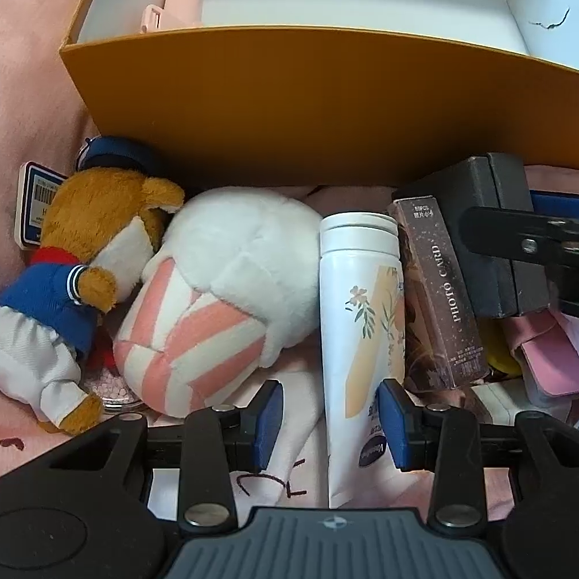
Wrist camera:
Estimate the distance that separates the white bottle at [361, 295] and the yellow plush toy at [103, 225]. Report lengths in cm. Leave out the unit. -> 10
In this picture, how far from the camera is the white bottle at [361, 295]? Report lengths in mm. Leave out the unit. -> 160
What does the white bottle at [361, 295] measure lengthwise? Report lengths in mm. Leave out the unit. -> 107
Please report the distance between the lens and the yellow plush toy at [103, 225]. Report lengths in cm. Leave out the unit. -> 15
